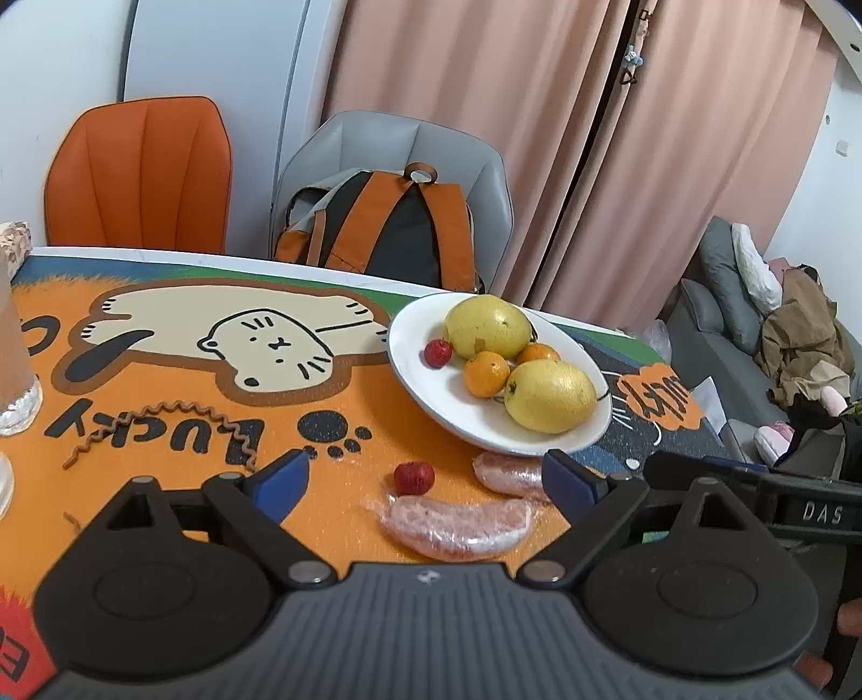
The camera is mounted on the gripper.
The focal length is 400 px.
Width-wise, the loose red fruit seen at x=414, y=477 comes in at 2.7 cm.
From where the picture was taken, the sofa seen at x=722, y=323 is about 162.4 cm away.
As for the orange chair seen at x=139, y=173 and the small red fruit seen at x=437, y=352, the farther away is the orange chair.
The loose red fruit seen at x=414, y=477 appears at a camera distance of 24.6 cm.
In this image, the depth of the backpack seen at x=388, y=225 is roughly 67.3 cm.
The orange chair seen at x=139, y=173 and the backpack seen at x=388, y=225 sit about 64.6 cm from each other.
